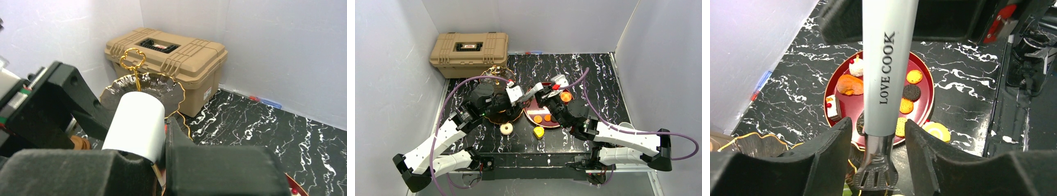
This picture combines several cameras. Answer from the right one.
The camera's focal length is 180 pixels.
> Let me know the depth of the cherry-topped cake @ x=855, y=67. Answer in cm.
about 51.6 cm
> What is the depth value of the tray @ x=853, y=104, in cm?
about 50.1 cm
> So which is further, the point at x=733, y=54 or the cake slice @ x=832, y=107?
the point at x=733, y=54
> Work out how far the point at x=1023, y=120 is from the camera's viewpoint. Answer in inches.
about 15.2 in
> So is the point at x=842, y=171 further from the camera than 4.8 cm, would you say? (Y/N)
Y
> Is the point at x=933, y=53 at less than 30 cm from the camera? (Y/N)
N
